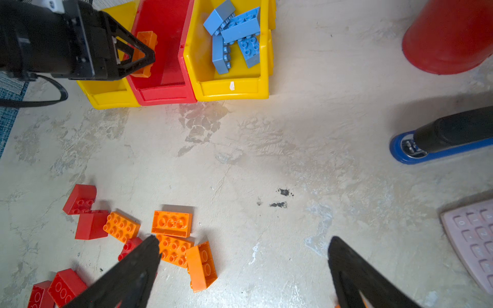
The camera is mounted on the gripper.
- Break down the path from the hand to the red bin near <447, 41> into its three gripper-frame parts. A rough figure will do.
- To get to the red bin near <447, 41>: 9 in to the right, 4 in up and 6 in forward.
- which way in the cam pic up or down so the jaws face the yellow bin near <244, 84>
- Up, in the image.
- Homework: in the wrist camera image, how far above or below the gripper axis is the blue brick near <218, 19>? A rough figure will do.
- Just 5 in up.
